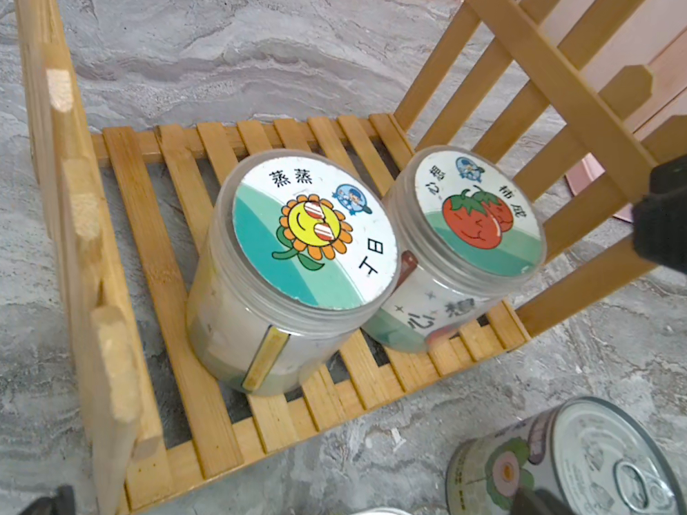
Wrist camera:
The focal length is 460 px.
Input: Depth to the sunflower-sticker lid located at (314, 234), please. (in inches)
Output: 7.5 inches
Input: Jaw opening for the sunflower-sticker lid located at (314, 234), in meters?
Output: 0.073 meters
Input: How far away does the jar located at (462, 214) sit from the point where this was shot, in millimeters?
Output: 228 millimeters
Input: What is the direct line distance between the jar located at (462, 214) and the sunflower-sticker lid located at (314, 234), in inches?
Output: 3.3 inches
